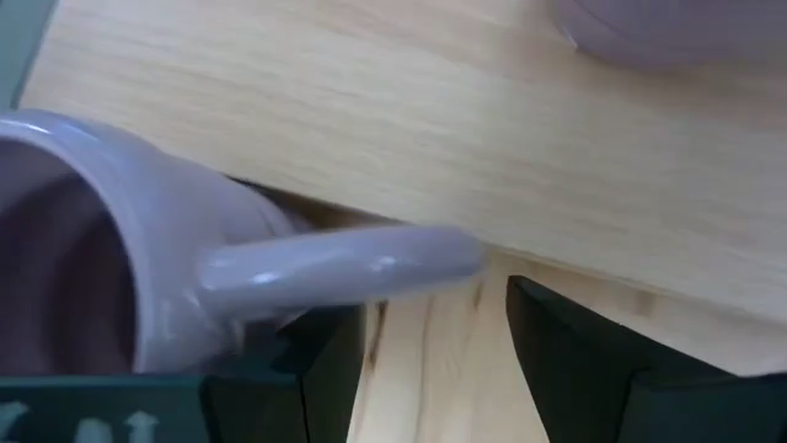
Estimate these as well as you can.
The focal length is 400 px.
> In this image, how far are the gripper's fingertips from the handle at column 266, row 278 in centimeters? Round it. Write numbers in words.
six centimetres
